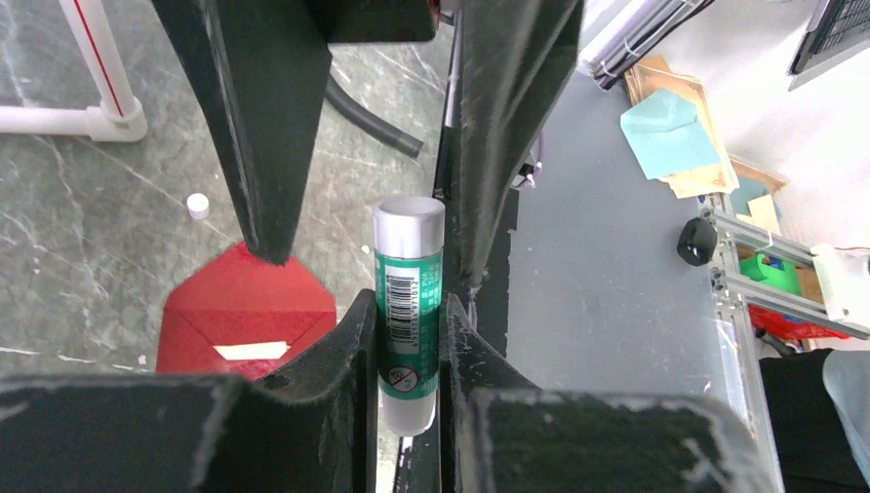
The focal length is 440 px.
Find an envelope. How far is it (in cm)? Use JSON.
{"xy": [663, 127], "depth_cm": 83.2}
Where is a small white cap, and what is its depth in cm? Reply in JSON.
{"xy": [197, 200], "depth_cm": 45.1}
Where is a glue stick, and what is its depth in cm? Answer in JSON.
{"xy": [408, 216], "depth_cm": 11.4}
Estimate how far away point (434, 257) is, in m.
0.120
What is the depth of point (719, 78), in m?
1.040
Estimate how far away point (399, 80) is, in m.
0.642
